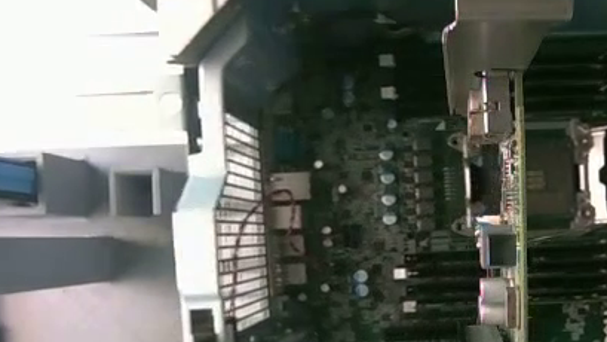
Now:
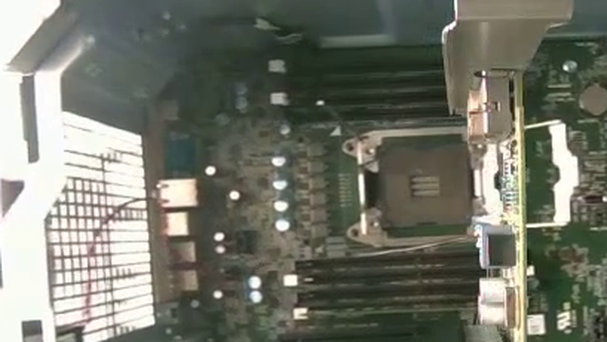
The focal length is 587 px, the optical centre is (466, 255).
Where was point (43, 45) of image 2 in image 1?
[209, 37]
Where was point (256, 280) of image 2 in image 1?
[362, 273]
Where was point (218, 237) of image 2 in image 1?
[326, 230]
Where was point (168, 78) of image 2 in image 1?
[289, 71]
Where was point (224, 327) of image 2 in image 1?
[328, 321]
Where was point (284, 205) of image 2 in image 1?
[391, 199]
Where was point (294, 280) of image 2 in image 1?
[402, 273]
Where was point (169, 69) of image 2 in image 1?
[291, 62]
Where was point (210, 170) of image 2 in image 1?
[318, 164]
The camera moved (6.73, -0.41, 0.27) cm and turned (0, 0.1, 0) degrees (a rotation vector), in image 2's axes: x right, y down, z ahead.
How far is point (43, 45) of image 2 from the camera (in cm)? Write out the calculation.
In image 1: (209, 37)
Lens distortion: too large to triangulate
Estimated depth: about 23.7 cm
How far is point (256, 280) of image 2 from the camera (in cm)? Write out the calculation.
In image 1: (362, 273)
Lens distortion: small
Without the rotation = (362, 273) rotated by (0, -0.1, 0) degrees = (361, 273)
Disparity in x = 361 - 256 = 105 px
Pixels from centre = 361 - 466 = -105 px
Depth = (focal length * move right - pixels from centre * move ahead) / disparity = (587 * 6.73 - (-105) * 0.27) / 105 = (3950.51 - (-28.35)) / 105 = 3978.86 / 105 = 37.9 cm
